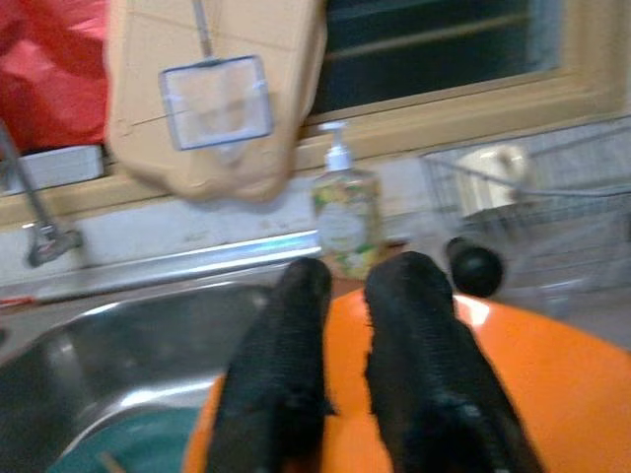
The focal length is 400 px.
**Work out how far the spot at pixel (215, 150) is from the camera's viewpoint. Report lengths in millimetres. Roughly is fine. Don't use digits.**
five hundred twenty-four millimetres

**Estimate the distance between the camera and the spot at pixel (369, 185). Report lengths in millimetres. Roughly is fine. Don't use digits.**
four hundred twenty-nine millimetres

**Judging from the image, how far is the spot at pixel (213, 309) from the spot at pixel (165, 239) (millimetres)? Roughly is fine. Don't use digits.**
one hundred forty-nine millimetres

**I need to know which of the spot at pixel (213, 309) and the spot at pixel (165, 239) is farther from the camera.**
the spot at pixel (165, 239)

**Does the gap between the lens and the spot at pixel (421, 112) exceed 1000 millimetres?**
no

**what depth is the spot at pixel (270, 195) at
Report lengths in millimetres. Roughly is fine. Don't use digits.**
five hundred fifty millimetres

